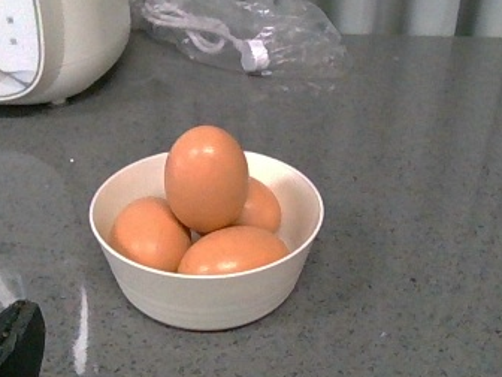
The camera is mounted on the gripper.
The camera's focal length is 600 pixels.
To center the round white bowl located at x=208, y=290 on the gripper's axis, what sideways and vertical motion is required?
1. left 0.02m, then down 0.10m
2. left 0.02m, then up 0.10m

1

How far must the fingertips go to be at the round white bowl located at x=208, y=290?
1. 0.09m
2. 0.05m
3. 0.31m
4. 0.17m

4

